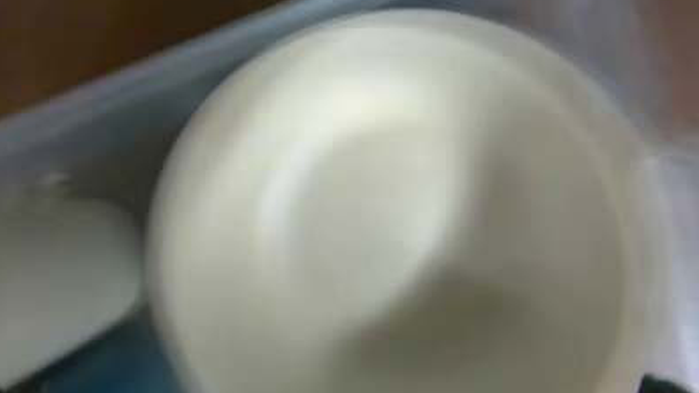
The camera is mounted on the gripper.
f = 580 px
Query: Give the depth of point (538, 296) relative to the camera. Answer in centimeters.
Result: Maybe 22.8cm.
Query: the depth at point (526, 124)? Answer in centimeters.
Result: Point (526, 124) sits about 20.5cm away.
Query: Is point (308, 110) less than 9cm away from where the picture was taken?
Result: No.
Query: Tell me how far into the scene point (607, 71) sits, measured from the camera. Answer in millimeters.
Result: Looks like 263mm.
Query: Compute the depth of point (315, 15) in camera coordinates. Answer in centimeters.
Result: Point (315, 15) sits about 27.7cm away.
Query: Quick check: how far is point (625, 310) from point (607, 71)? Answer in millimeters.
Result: Around 123mm.
